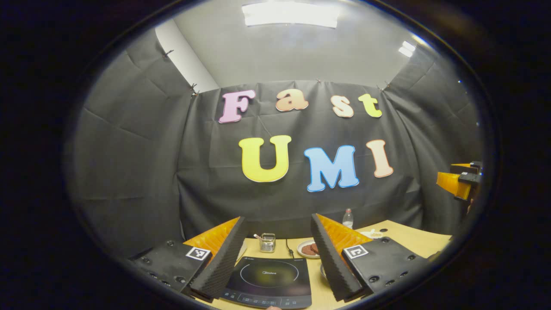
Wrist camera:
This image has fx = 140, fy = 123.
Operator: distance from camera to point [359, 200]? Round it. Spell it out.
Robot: seventy-seven centimetres
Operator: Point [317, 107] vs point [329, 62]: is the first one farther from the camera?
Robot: no
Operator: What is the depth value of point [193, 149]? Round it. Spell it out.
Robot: ninety-three centimetres
